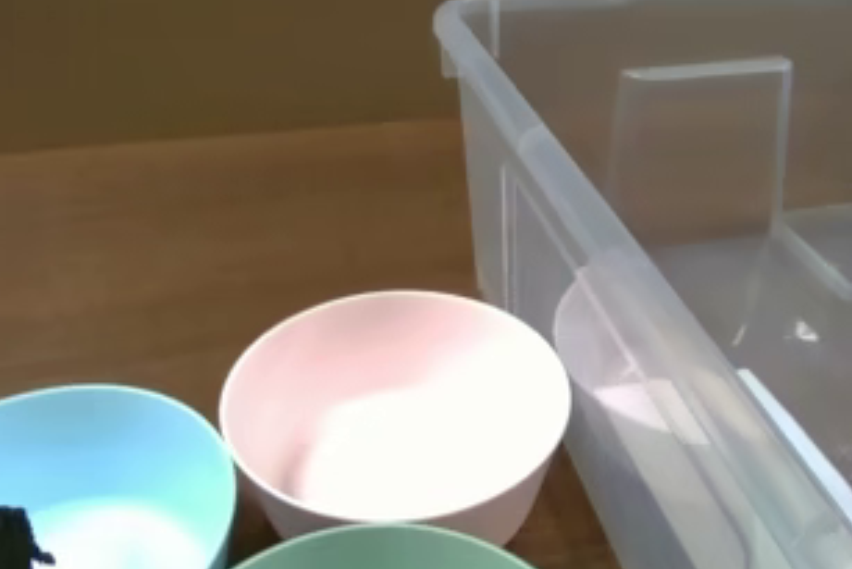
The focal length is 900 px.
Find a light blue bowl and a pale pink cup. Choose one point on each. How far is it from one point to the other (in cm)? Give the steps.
Light blue bowl: at (98, 456), depth ≈ 31.3 cm
Pale pink cup: at (395, 403), depth ≈ 35.9 cm
Offset across the image ≈ 10.0 cm
Depth offset = 35.9 - 31.3 = 4.6 cm
Total distance = sqrt(offset across the image^2 + depth offset^2) = sqrt(10.0^2 + 4.6^2) = 11.0 cm
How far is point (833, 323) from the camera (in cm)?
41.9
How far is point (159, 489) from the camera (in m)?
0.31
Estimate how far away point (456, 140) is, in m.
0.59
